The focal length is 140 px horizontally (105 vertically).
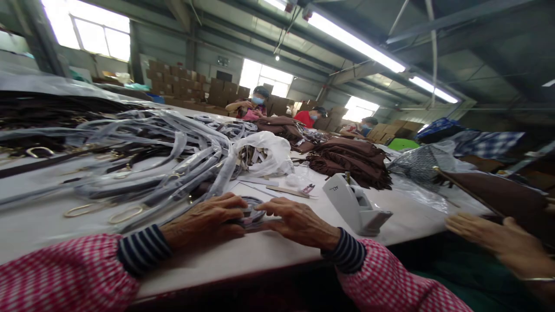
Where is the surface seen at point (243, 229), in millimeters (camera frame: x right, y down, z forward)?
(-67, 191, 261)

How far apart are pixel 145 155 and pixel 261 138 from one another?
37.7 cm

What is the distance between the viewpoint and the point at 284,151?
0.494 metres

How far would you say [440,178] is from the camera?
1.762ft

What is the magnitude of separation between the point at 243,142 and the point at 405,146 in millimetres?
2830

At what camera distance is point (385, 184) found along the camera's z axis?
669mm

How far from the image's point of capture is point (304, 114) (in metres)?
1.959

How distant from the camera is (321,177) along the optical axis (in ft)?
1.923

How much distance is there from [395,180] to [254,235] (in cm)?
90.8

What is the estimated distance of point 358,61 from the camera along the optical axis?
4.380 metres

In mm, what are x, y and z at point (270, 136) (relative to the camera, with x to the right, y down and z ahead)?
(-29, -95, 519)

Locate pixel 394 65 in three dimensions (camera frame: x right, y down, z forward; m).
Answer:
(1.040, -1.061, 1.204)

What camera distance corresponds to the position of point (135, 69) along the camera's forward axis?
4088 millimetres

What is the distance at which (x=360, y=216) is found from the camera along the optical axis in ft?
1.168

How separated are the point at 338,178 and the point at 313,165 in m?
0.201

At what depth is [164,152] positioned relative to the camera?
0.462 m

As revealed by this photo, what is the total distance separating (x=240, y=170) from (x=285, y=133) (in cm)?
64.6

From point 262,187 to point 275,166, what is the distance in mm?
105
